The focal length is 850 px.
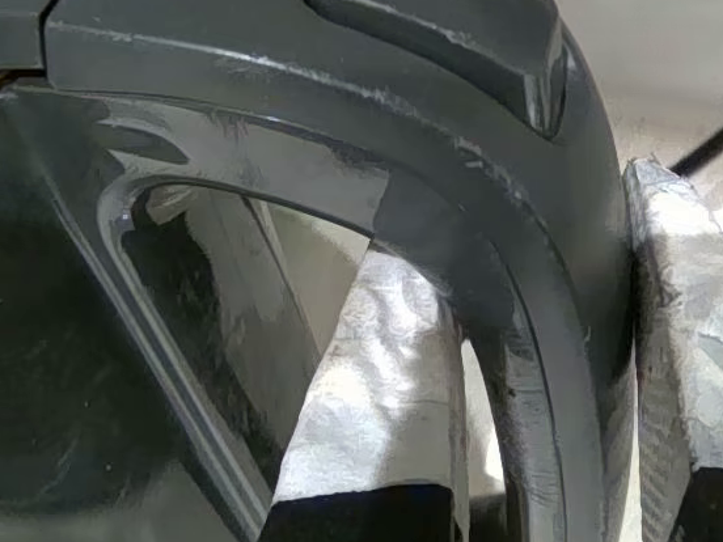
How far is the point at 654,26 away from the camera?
0.266 m

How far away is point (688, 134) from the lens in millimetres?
304

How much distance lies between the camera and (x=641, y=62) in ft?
0.922

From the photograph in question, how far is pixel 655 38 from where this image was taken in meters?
0.270
